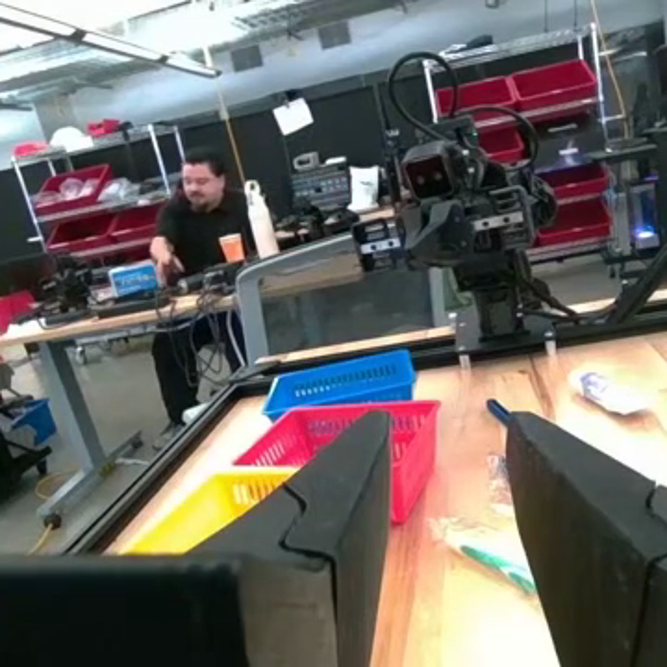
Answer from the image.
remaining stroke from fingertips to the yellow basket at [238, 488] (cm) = 30.1
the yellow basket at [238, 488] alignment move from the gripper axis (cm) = left: 13.5, down: 21.3
